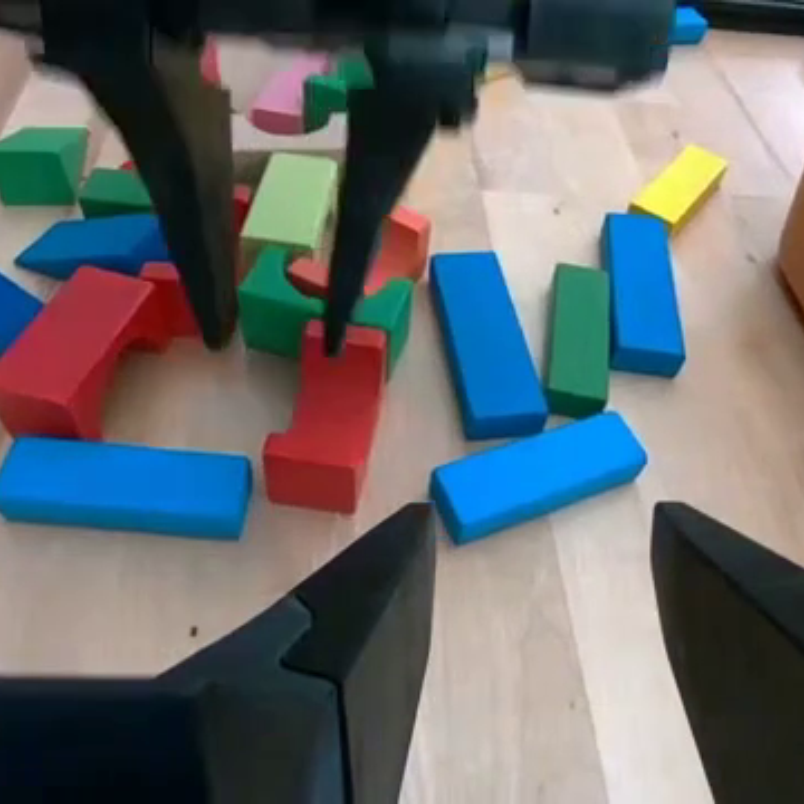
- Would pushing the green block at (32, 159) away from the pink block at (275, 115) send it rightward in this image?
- No
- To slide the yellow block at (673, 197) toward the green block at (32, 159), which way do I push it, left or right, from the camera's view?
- Left
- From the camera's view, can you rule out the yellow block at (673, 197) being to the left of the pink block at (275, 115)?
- Yes
